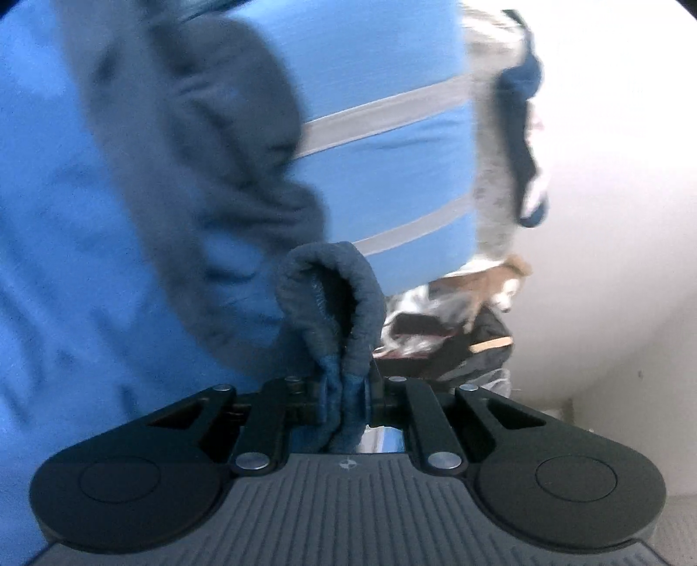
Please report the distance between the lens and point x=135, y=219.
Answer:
6.9 inches
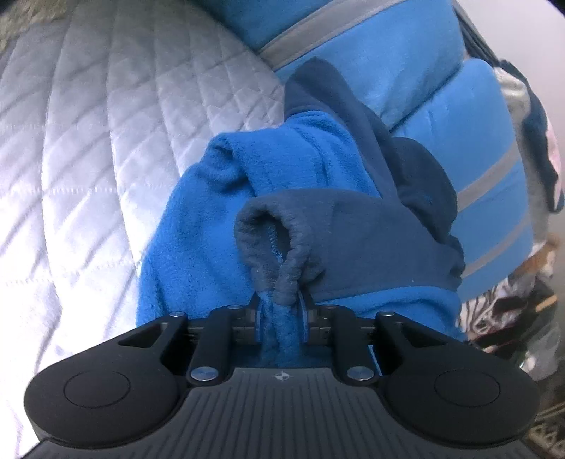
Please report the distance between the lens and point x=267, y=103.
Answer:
10.0 inches
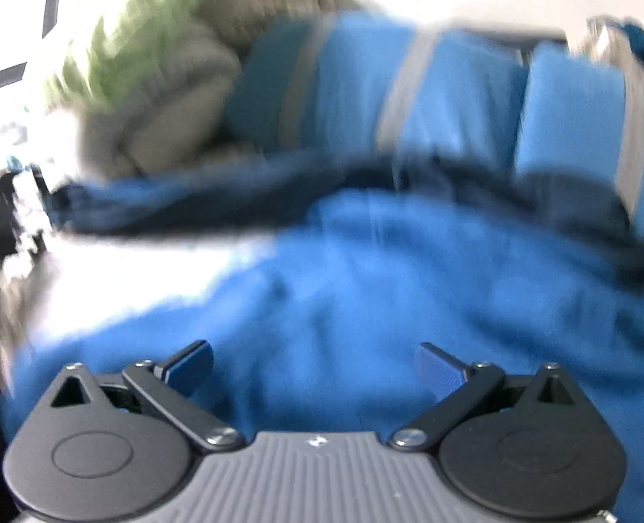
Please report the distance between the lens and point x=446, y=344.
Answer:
7.3 inches
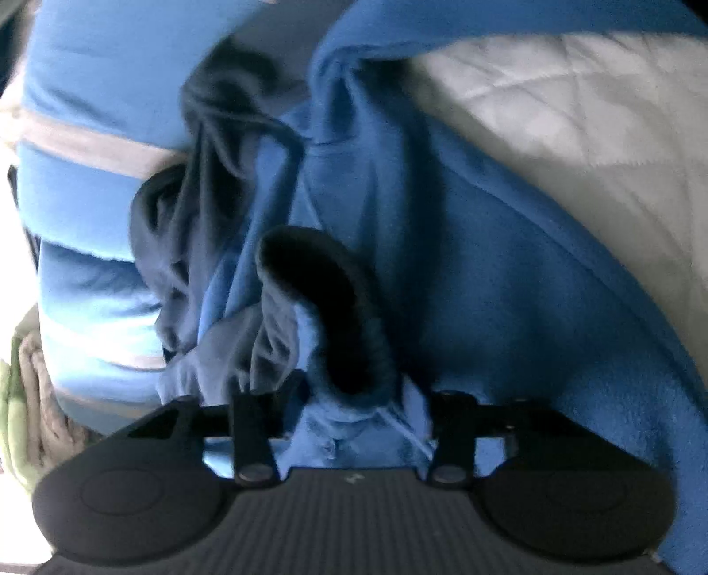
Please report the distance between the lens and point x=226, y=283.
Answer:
11.0 inches
